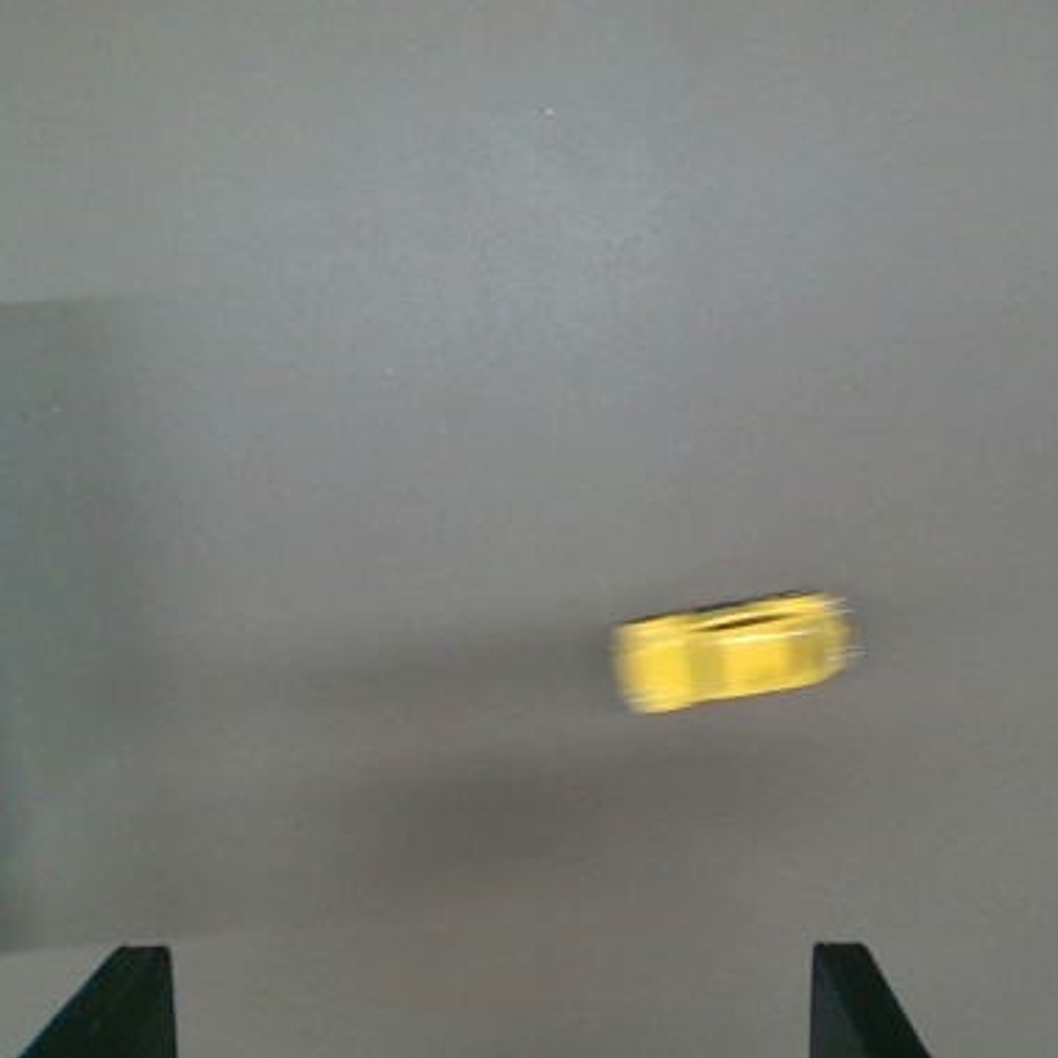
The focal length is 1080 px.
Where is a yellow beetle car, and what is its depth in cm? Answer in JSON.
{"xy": [789, 641], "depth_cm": 52.6}
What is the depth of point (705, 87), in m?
0.515
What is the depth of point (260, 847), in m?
0.568
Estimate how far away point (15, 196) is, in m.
0.518
